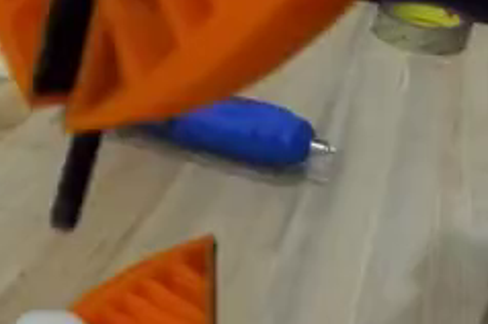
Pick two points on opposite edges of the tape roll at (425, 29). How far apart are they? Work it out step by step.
Physical size ~ 9.9 cm
Edge pixels: (376, 20), (467, 35)
Apparent size = sqrt((467 - 376)**2 + (35 - 20)**2) = 92 px
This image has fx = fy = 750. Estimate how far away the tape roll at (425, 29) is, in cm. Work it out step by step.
Distance = focal length * physical size / apparent size = 750 * 9.9 / 92 = 80.7 cm
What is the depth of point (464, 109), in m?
0.691
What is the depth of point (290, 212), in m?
0.517
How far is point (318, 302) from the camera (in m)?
0.439
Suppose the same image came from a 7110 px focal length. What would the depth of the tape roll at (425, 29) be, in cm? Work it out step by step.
Distance = focal length * physical size / apparent size = 7110 * 9.9 / 92 = 765.1 cm
